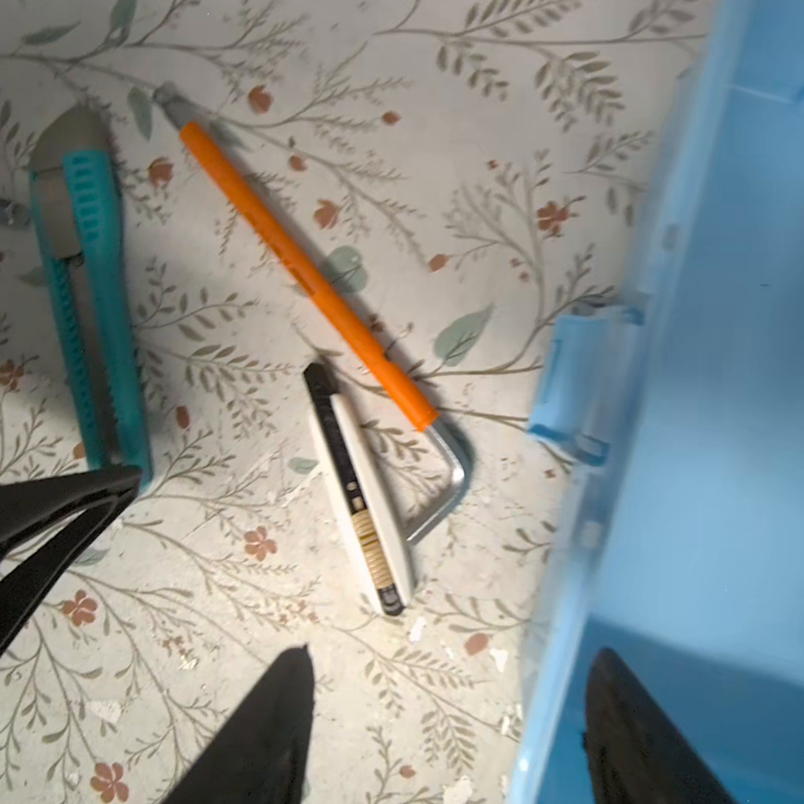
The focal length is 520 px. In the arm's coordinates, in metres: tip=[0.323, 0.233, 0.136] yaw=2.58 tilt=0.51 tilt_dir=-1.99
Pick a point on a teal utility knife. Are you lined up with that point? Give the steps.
Teal utility knife: at (89, 316)
Spot straight below the gripper: (469, 523)
Offset right in the picture ≈ -0.166 m
Offset up in the picture ≈ 0.086 m
Picture right, in the arm's axes = (cos(yaw), sin(yaw)) = (cos(2.58), sin(2.58)) = (-0.846, 0.533)
Picture up, in the arm's axes = (-sin(yaw), cos(yaw)) = (-0.533, -0.846)
Move = offset right × picture right + offset up × picture up = -0.166 × (-0.846, 0.533) + 0.086 × (-0.533, -0.846) = (0.095, -0.161) m
Goal = tip + move = (0.323, 0.233) + (0.095, -0.161) = (0.418, 0.072) m
Length of the move = √(0.095² + (-0.161)²) = 0.187 m
Lined up (within 0.02 m)? 0.187 ≥ 0.02, so no
